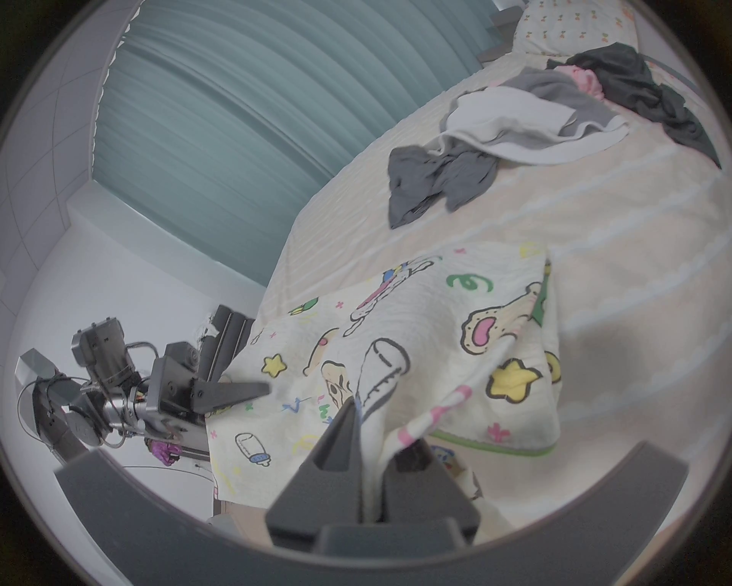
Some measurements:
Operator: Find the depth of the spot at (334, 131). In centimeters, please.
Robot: 108.0
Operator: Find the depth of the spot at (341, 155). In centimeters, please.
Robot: 121.8
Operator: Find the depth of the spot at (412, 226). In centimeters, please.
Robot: 35.5
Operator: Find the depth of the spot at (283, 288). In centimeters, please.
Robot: 72.9
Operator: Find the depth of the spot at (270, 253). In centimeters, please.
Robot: 191.8
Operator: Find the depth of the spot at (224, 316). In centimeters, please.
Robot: 187.9
